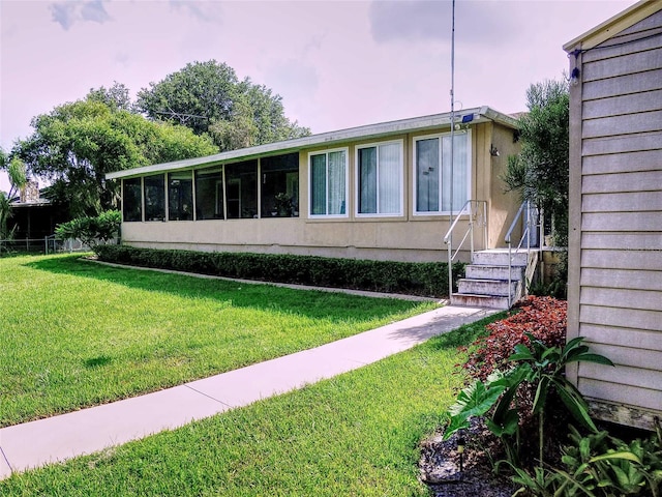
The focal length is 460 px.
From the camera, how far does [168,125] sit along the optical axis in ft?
113

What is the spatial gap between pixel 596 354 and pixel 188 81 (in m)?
45.7

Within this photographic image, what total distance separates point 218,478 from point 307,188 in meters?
9.61

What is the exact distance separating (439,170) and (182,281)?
6.72m

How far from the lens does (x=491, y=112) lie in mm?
8453

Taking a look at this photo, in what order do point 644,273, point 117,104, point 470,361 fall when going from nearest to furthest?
point 644,273 < point 470,361 < point 117,104

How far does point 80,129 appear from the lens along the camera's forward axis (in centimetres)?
2423

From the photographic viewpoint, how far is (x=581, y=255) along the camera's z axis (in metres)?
3.00

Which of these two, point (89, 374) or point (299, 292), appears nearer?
point (89, 374)

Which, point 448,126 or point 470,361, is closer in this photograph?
point 470,361

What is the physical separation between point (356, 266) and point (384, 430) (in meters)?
6.70

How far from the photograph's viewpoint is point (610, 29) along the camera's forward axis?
115 inches

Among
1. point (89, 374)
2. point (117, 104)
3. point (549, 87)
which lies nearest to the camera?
point (89, 374)

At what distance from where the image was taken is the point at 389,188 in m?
10.3

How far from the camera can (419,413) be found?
3.52 meters

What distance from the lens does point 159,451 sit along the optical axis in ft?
9.93

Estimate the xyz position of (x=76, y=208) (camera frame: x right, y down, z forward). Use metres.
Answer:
(-13.79, -2.15, 24.75)

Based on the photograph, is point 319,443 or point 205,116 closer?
point 319,443

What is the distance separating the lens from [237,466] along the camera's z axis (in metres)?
2.82

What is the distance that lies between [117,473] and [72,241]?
22.7 meters

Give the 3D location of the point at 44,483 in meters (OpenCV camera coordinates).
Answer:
(-1.70, 1.39, 2.72)

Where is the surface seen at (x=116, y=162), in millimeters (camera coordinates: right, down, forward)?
(-11775, -4739, 25109)

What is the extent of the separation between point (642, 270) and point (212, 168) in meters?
13.6
